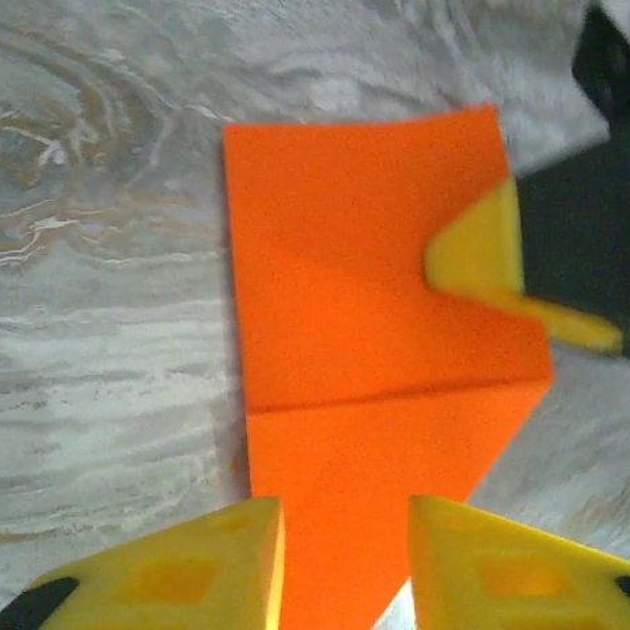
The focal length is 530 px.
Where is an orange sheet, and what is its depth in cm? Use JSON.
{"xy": [391, 387], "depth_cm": 16.7}
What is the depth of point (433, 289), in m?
0.178
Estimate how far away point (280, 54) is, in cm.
20.7
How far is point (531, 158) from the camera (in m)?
0.259
